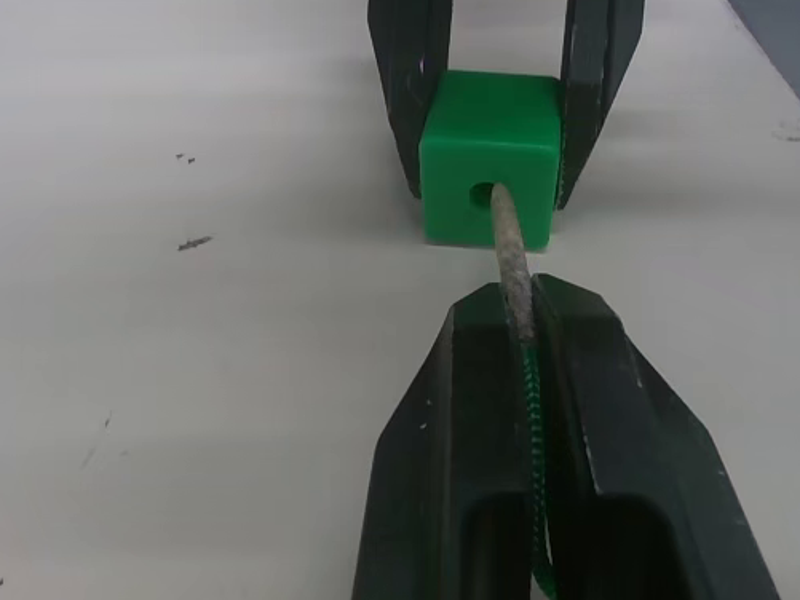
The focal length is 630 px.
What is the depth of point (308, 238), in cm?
14.9
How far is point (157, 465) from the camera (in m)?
0.110
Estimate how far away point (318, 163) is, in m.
0.169
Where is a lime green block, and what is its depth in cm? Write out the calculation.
Pixel: (492, 123)
Endpoints: (420, 156), (560, 163)
Size in the image = sqrt((560 - 420)^2 + (163 - 156)^2) = 140 px
True size ≈ 2.8 cm
Depth = focal length * true size / size in the image = 630 * 2.8 / 140 = 12.6 cm
